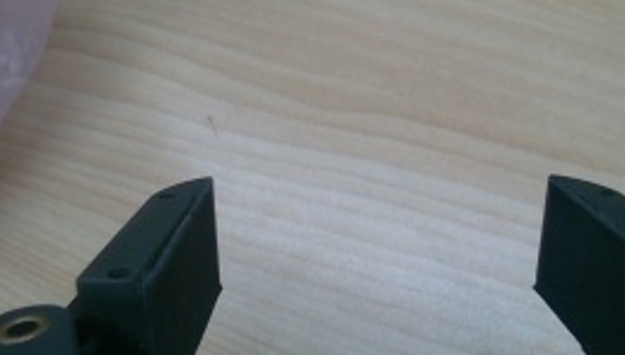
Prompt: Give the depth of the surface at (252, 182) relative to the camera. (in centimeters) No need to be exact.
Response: 17 cm

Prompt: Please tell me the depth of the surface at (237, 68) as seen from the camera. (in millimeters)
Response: 202 mm

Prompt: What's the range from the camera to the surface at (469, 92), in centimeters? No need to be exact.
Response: 19 cm

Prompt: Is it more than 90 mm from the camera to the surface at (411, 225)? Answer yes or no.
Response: yes

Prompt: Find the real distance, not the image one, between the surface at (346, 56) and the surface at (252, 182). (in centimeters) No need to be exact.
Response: 7 cm

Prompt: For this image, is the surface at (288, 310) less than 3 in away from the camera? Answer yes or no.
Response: no

